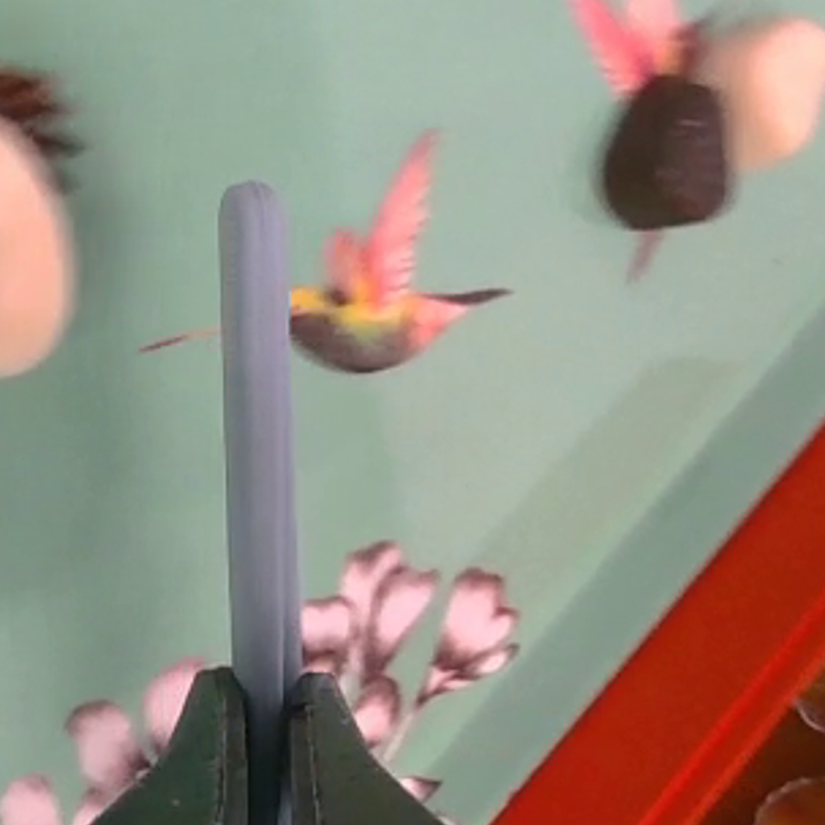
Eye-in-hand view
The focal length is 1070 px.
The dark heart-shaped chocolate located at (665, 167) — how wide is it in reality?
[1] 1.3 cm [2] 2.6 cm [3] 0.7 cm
[2] 2.6 cm
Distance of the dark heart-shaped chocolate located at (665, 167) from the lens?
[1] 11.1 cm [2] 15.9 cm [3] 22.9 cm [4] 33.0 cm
[3] 22.9 cm
